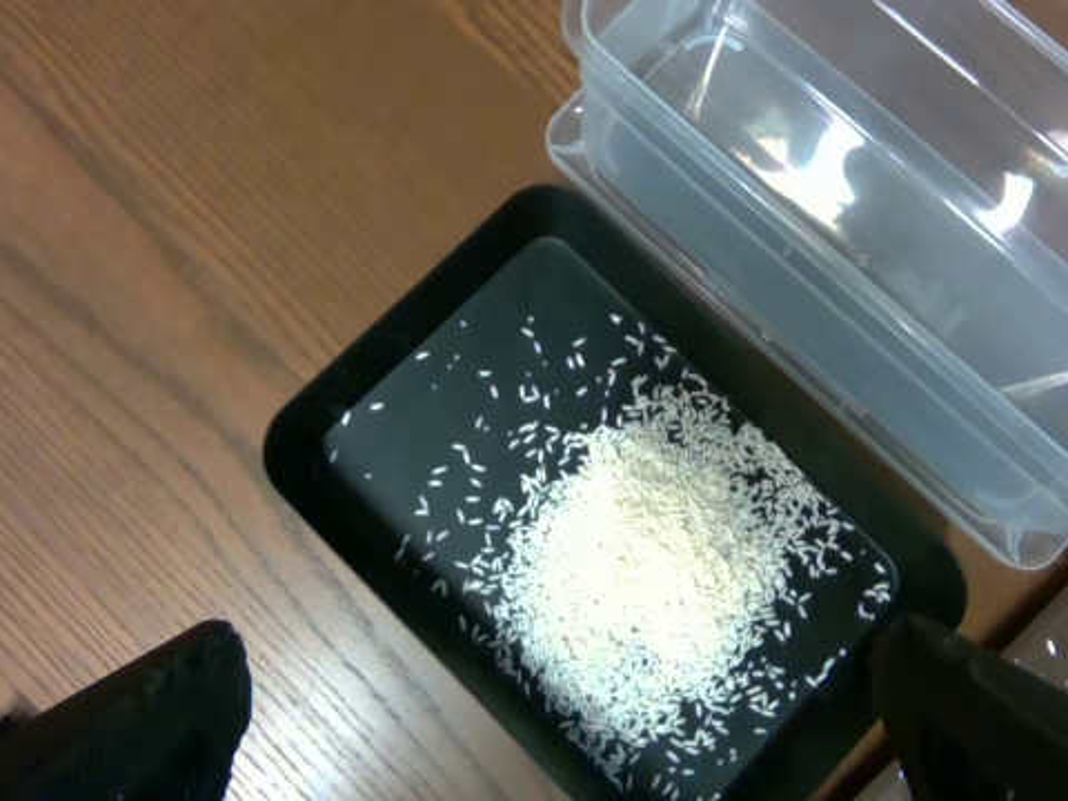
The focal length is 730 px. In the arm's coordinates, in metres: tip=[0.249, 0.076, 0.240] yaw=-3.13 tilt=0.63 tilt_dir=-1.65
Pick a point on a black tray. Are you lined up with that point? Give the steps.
Black tray: at (352, 492)
Where the gripper would land if lowered vertically: (521, 563)
Error right in the image ~ -0.080 m
Error up in the image ~ 0.031 m
Image right, in the arm's axes = (cos(yaw), sin(yaw)) = (cos(-3.13), sin(-3.13)) = (-1.000, -0.012)
Image up, in the arm's axes = (-sin(yaw), cos(yaw)) = (0.012, -1.000)
Move = error right * image right + error up * image up = -0.080 * (-1.000, -0.012) + 0.031 * (0.012, -1.000) = (0.080, -0.030) m
Goal = tip + move = (0.249, 0.076) + (0.080, -0.030) = (0.329, 0.046) m
Length of the move = sqrt(0.080**2 + (-0.030)**2) = 0.085 m
Lined up (within 0.02 m)? 0.085 >= 0.02, so no
